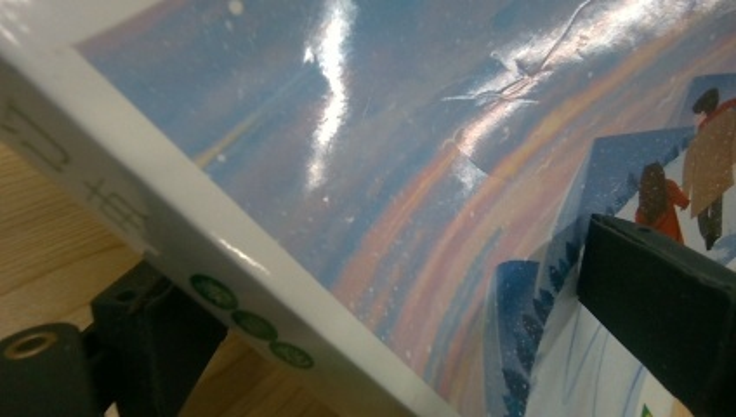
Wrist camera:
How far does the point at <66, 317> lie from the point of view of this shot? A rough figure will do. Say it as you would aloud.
one hundred one millimetres
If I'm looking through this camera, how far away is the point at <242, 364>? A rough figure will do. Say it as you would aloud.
one hundred twelve millimetres
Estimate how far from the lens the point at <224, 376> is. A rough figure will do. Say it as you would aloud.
one hundred eight millimetres
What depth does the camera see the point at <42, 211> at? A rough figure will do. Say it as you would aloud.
one hundred thirteen millimetres
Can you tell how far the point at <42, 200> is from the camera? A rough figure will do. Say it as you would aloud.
one hundred fifteen millimetres
